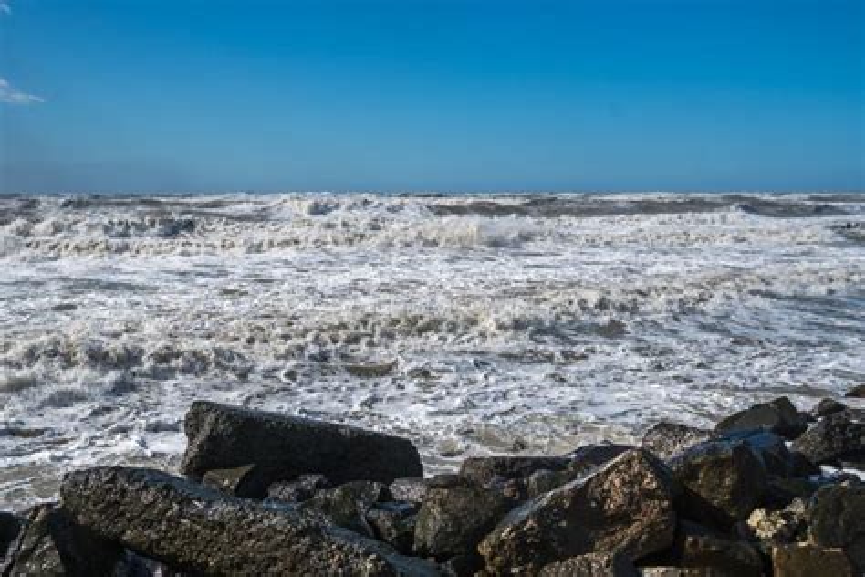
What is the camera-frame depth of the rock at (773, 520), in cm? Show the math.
Opposite edges: (746, 524), (806, 512)
True span across the view ≈ 26.8 cm
Span in pixels = √((806 - 746)² + (524 - 512)²) = 61 px
Focal length ≈ 850 px
Depth = focal length · true span / span in pixels = 850 · 26.8 / 61 = 373.4 cm
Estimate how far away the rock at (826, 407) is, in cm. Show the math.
Opposite edges: (811, 415), (844, 404)
True span across the view ≈ 28.3 cm
Span in pixels = √((844 - 811)² + (415 - 404)²) = 35 px
Depth = focal length · true span / span in pixels = 850 · 28.3 / 35 = 687.3 cm
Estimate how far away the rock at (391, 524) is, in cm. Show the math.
Opposite edges: (401, 501), (401, 552)
True span across the view ≈ 23.7 cm
Span in pixels = 552 - 501 = 51 px
Depth = focal length · true span / span in pixels = 850 · 23.7 / 51 = 395.0 cm
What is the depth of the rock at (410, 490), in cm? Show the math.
Opposite edges: (388, 487), (427, 487)
True span across the view ≈ 20.7 cm
Span in pixels = 427 - 388 = 39 px
Depth = focal length · true span / span in pixels = 850 · 20.7 / 39 = 451.2 cm
